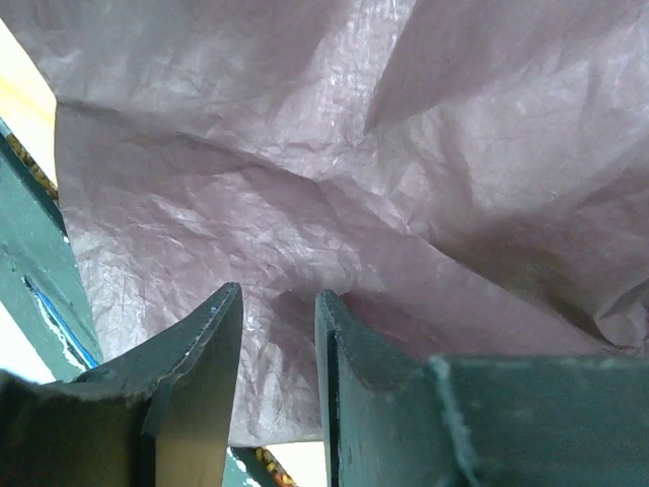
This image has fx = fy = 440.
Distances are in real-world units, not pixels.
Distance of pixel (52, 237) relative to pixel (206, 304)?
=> 21.5 cm
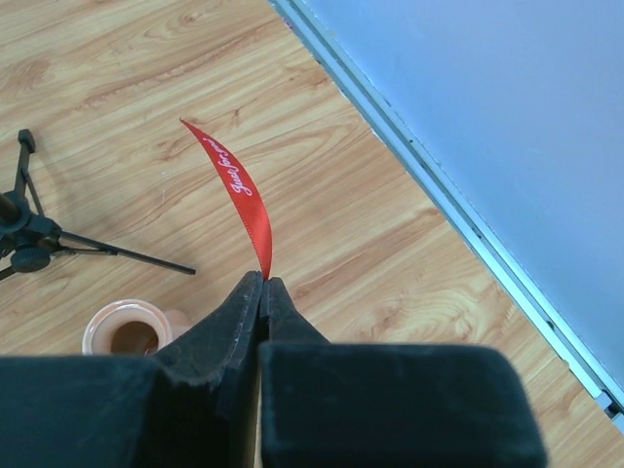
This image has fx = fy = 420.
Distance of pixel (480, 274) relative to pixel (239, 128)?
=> 24.5 cm
